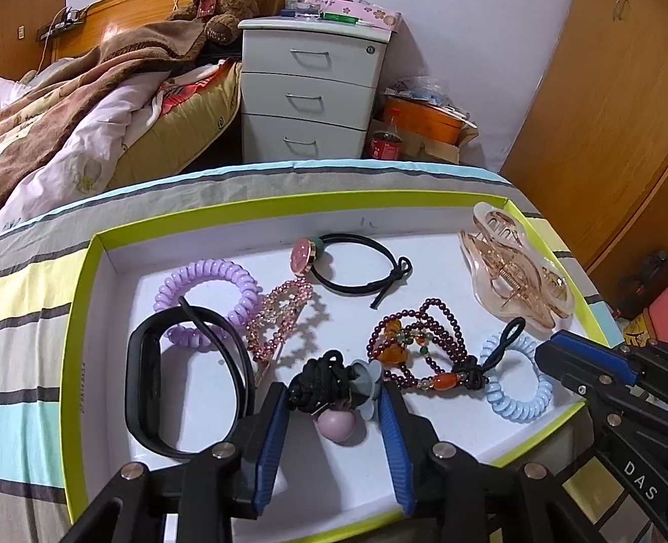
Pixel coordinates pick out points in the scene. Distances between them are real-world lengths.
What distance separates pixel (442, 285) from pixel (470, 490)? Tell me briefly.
Estimated: 14.0 cm.
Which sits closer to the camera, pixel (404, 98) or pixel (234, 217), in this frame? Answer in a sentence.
Pixel (234, 217) is closer to the camera.
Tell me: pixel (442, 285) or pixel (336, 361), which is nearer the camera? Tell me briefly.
pixel (336, 361)
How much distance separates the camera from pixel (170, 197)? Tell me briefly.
20.2 cm.
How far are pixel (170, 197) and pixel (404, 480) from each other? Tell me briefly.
22.3 cm
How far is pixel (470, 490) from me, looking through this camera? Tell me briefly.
5.4 cm.
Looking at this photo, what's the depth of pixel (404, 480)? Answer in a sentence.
The camera is 6.6 cm from pixel (404, 480).
